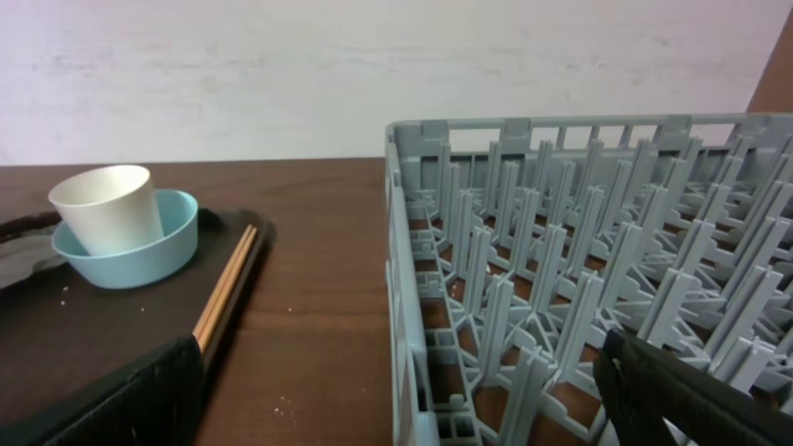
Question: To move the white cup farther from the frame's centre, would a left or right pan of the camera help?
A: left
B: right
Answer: B

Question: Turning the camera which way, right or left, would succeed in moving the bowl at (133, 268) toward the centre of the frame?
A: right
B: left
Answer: B

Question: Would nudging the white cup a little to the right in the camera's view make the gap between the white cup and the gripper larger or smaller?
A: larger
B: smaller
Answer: B

